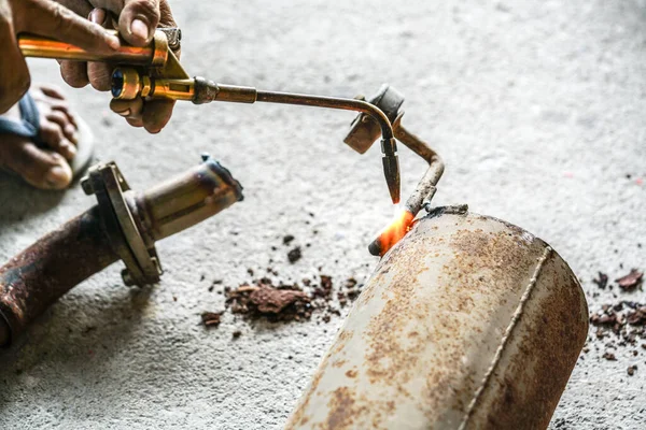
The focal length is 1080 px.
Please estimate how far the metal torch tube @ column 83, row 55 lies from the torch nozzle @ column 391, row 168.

31.1 cm.

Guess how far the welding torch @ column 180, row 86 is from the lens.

96.9 cm.

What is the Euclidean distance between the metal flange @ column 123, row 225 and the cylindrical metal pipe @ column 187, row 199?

7.6 cm.

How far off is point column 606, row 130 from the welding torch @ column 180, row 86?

67.3 cm.

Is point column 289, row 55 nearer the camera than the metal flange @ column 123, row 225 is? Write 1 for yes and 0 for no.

0

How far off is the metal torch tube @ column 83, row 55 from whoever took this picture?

91.9 cm.

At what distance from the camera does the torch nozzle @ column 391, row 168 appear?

104.6 cm.

